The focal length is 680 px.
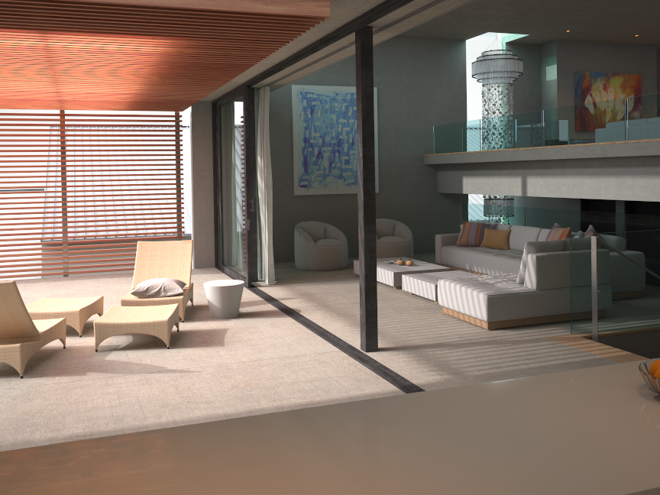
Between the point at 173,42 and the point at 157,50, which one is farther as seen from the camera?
the point at 157,50

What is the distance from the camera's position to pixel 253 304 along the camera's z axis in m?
8.68

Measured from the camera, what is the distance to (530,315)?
709 centimetres

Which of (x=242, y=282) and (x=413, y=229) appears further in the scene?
(x=413, y=229)

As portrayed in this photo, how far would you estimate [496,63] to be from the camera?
515 inches

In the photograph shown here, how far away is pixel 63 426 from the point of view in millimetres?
4588

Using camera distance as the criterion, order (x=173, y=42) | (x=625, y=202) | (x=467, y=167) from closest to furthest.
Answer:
(x=173, y=42)
(x=625, y=202)
(x=467, y=167)

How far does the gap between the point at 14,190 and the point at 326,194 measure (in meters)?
10.7

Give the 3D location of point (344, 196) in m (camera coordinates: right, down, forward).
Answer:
(0.27, -0.97, 12.88)

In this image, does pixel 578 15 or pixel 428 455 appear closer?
pixel 428 455

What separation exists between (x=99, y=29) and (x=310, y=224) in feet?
23.2

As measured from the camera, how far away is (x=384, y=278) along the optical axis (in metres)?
9.67

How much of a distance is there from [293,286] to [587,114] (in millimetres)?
4801

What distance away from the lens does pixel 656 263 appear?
23.3 feet

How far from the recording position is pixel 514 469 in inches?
66.9

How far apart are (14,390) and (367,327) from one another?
116 inches

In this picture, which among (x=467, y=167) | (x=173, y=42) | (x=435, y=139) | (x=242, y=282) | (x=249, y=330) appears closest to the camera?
(x=173, y=42)

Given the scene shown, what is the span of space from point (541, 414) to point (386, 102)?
11.4m

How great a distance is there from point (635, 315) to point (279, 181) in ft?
22.9

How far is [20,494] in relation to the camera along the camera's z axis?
1.60m

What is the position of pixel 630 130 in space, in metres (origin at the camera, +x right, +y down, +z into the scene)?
(3.87, -1.51, 8.64)

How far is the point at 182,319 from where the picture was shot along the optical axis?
7.68m

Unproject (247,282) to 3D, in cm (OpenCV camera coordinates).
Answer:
(-120, 50, 985)
